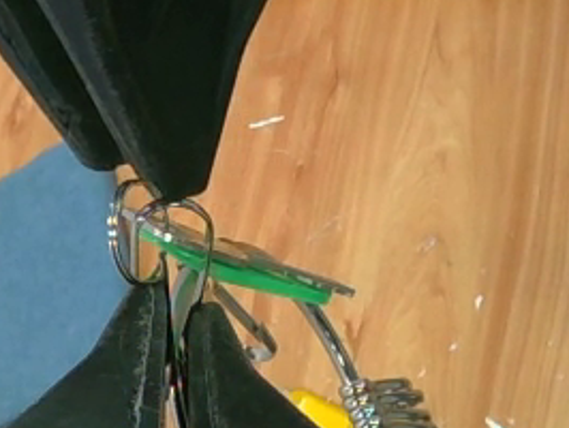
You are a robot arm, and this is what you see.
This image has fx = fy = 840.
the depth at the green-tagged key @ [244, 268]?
From where the picture was taken, the green-tagged key @ [244, 268] is about 18.0 cm away.
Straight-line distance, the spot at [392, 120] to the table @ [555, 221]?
Going straight from the spot at [392, 120] to the table @ [555, 221] covers 11.4 cm.
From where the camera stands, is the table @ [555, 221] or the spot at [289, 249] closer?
The table @ [555, 221] and the spot at [289, 249] differ in depth, and the closer of them is the table @ [555, 221].
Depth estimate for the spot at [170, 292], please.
From the lens, the spot at [170, 292] is about 14.1 cm away.
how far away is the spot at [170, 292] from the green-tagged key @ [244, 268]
The 3D distance between the green-tagged key @ [244, 268] and the spot at [170, 292] comes to 4.0 cm.
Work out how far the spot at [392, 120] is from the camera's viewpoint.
The photo places the spot at [392, 120] at a depth of 50.1 cm.
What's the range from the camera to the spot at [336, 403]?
The depth at the spot at [336, 403] is 45.9 cm.
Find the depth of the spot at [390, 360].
The distance from the camera to the spot at [390, 360] comes out to 45.4 cm.
